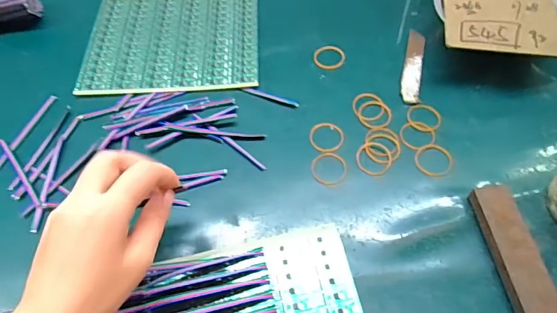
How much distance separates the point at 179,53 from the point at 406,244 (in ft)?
1.043

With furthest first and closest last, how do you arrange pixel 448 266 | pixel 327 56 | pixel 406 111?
pixel 327 56 → pixel 406 111 → pixel 448 266

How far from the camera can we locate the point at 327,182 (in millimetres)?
384

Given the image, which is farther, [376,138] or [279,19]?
[279,19]

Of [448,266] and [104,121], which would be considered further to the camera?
[104,121]

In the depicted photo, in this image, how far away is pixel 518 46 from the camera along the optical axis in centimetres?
41.7

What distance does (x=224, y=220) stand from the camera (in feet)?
1.217

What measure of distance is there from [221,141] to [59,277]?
200 millimetres

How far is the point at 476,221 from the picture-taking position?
0.359m

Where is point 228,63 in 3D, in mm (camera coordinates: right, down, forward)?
(-55, -102, 462)

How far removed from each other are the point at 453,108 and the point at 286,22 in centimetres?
21.5

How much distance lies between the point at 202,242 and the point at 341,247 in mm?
119

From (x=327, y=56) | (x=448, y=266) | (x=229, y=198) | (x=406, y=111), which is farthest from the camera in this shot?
(x=327, y=56)

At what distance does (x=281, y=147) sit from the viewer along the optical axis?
0.408 metres

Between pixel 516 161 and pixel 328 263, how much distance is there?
20.7 cm

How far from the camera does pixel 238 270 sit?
344 mm

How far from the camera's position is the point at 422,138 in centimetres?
40.8

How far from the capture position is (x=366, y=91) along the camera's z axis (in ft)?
1.451

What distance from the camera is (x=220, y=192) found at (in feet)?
1.261

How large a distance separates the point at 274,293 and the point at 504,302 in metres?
0.178

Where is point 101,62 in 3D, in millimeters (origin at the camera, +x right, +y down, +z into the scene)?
(-199, -105, 470)

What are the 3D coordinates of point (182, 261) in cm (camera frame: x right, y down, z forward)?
(-7.8, 8.6, 34.2)

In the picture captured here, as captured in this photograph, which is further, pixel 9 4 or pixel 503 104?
pixel 9 4
